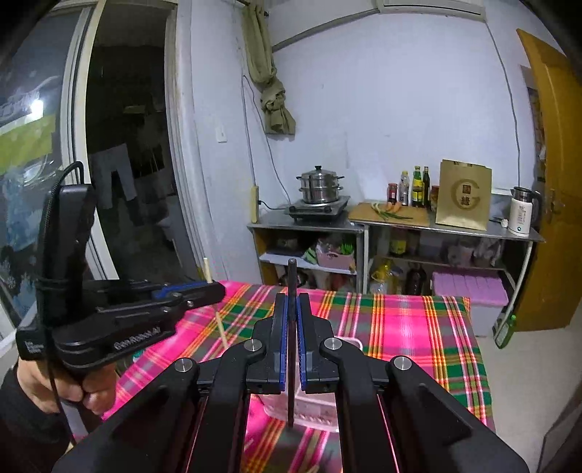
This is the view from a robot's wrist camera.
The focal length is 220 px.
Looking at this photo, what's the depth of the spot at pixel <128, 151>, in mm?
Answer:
The camera is 2015 mm from the spot at pixel <128, 151>.
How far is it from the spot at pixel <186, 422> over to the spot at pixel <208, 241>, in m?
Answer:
I get 1.284 m.
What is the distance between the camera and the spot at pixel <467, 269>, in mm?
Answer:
1143 mm from the camera.
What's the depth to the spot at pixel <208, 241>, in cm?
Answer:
Estimated at 124.9 cm.
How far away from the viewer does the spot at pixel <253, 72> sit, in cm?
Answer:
The camera is 119.7 cm from the spot at pixel <253, 72>.
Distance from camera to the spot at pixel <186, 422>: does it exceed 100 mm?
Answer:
Nope
